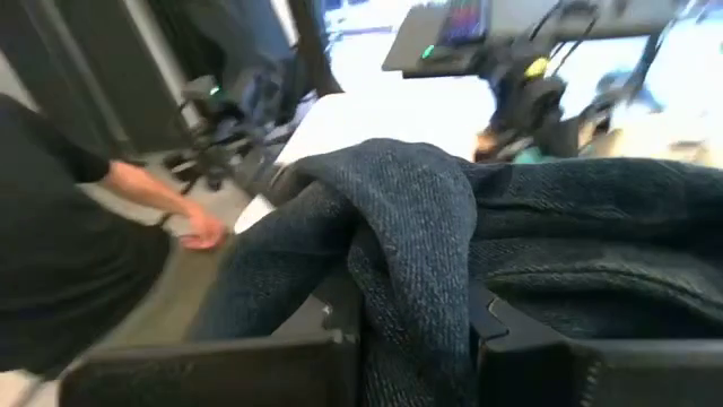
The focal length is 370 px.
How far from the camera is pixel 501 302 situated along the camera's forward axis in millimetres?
74

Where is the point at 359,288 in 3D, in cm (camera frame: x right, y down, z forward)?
(-0.2, 1.8, 7.9)

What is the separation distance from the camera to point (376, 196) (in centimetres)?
8.4

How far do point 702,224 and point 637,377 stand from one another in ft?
0.432

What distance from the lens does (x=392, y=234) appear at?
0.253ft

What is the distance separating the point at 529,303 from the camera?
118 millimetres

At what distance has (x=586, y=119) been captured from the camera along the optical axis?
509 millimetres

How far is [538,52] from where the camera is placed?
52.8cm

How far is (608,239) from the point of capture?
13.1 centimetres

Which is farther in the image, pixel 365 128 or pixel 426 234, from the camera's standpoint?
pixel 365 128

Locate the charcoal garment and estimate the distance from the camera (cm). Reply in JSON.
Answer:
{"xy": [412, 287], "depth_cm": 7.1}

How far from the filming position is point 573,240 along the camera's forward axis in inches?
5.11

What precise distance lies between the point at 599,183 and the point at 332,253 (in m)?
0.099

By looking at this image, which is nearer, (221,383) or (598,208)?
(221,383)

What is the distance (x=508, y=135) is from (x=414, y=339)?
52.2cm

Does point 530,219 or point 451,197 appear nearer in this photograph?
point 451,197

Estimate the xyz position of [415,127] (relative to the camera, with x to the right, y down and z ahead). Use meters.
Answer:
(0.082, -0.135, 0.650)
